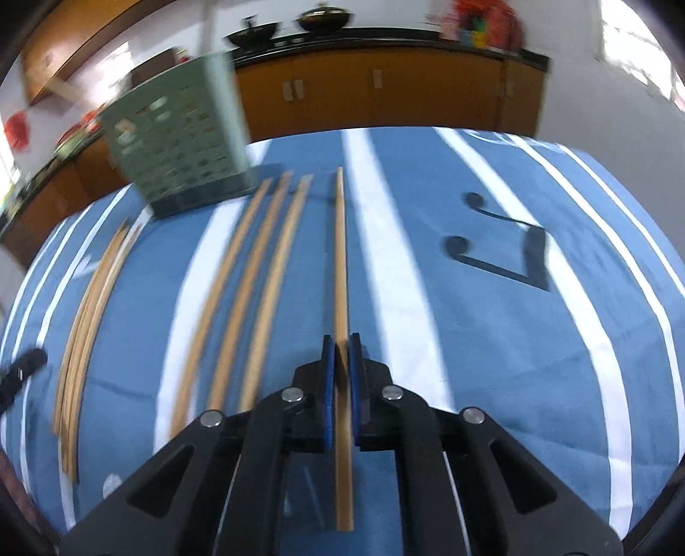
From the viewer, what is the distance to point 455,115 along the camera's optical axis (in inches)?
45.90

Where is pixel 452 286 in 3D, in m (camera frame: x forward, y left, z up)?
(0.147, -0.067, -0.005)

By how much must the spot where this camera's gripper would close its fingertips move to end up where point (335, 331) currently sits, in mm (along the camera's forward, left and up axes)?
(8, 4, 9)

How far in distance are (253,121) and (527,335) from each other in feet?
4.559

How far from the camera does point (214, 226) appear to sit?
0.209 meters

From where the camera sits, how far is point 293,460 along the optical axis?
9.7 cm

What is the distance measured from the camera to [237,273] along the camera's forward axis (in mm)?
170

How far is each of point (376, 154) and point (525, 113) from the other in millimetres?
1674

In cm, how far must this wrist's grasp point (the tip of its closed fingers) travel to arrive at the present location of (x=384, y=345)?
2.1

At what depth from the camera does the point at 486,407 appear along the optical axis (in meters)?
0.102

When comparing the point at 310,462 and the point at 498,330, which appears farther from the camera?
the point at 498,330

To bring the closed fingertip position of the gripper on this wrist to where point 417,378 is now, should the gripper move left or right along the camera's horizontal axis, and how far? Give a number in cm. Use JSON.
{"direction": "right", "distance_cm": 3.6}

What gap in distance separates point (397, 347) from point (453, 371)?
32 millimetres

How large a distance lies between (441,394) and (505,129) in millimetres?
1776

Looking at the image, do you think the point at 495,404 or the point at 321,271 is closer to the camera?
the point at 495,404

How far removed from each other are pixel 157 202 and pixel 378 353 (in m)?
0.259

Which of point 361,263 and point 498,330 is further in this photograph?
point 361,263

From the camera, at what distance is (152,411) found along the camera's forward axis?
0.110 meters

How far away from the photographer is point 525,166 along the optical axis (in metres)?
0.246

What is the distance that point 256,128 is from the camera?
1134mm

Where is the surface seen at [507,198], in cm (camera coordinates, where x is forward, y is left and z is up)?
(20.3, -15.5, 7.5)

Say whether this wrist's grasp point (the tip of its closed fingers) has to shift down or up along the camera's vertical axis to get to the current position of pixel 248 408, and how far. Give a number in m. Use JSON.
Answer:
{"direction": "down", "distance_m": 0.026}

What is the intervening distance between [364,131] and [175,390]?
0.344m

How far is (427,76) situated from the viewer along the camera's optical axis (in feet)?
3.234

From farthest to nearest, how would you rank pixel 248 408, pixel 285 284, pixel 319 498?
pixel 285 284, pixel 248 408, pixel 319 498

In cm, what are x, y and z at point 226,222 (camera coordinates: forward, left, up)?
(21.0, 9.9, 4.9)

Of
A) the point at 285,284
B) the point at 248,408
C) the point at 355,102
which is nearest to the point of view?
the point at 248,408
